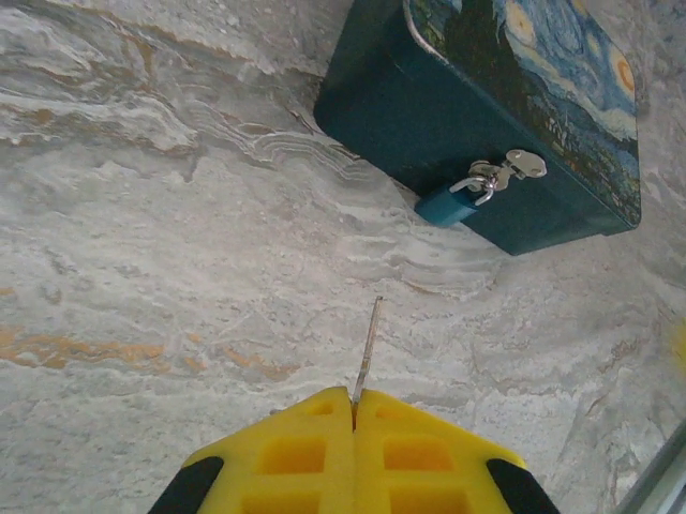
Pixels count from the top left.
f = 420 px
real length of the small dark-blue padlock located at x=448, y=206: 0.044 m.
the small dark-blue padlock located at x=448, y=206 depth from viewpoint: 0.224 m.
